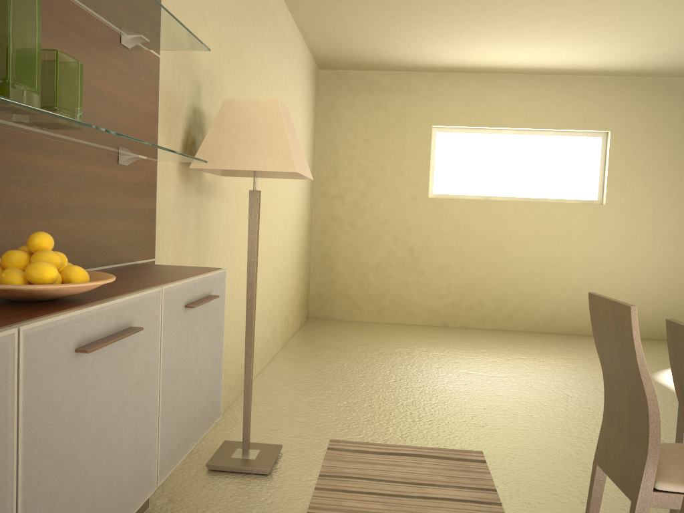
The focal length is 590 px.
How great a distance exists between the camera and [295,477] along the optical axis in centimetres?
283

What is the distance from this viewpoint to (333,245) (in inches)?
282

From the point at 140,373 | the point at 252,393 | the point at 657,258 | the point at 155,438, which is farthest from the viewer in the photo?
the point at 657,258

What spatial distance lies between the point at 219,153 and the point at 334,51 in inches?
157

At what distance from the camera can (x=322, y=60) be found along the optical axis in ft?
21.7

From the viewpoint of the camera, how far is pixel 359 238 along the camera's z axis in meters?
7.12

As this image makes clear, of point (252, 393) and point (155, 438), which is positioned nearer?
point (155, 438)

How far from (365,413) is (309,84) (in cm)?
389

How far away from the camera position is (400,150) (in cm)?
701

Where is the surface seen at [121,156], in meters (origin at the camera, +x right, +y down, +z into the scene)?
(-0.76, -0.35, 2.05)

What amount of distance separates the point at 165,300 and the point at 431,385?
3.23m

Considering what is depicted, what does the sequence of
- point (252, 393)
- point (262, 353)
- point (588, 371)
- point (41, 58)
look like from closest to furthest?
point (41, 58) < point (252, 393) < point (262, 353) < point (588, 371)

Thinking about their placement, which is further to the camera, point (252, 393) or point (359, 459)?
point (252, 393)

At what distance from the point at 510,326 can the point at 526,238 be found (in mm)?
1058

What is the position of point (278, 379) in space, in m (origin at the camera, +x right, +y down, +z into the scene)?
(-0.48, 0.93, 4.52)

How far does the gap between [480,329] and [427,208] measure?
1.57 metres

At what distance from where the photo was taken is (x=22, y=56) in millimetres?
1179

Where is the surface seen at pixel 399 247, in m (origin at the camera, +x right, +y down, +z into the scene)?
(0.69, -0.11, 7.08)

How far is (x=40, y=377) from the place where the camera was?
1.07 meters

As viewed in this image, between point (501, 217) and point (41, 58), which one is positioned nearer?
point (41, 58)

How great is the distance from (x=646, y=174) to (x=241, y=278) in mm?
5135

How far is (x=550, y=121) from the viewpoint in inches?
269

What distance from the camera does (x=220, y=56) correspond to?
3.25 m
